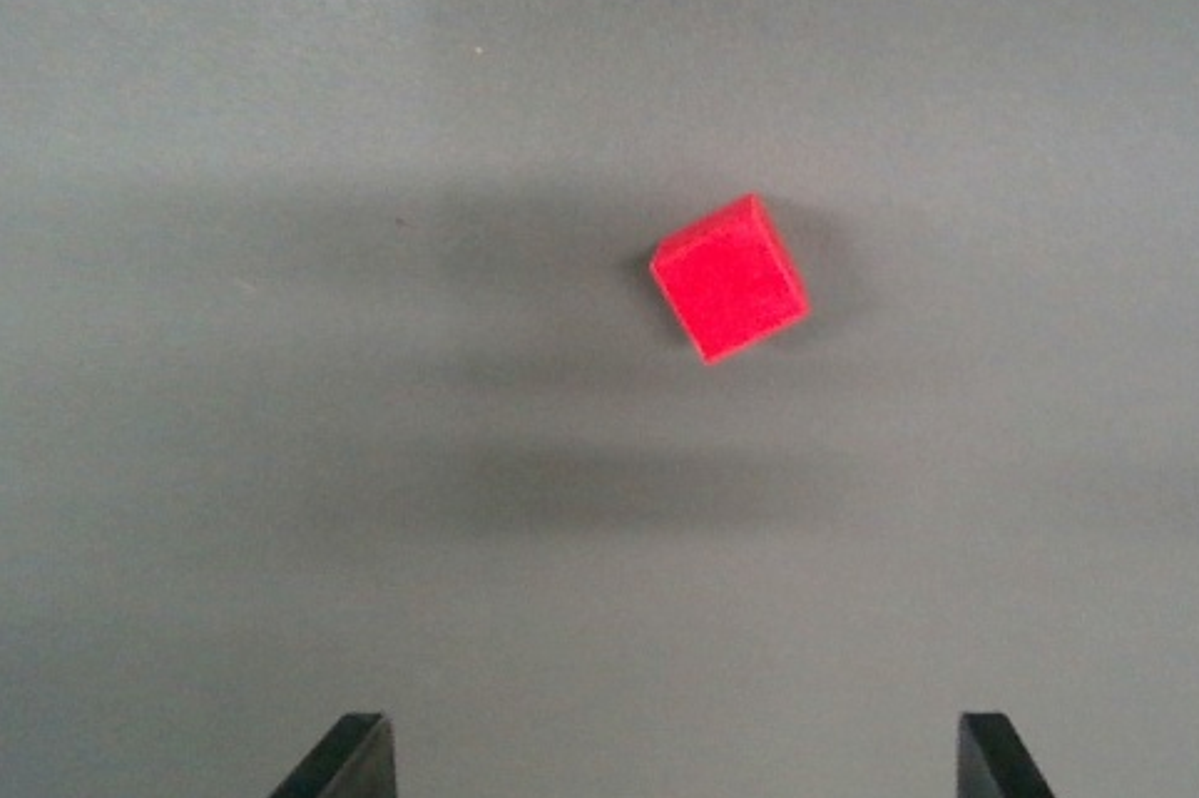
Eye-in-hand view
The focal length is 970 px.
Q: Quick check: width of the red cube at x=727, y=279 in inches?
A: 1.5
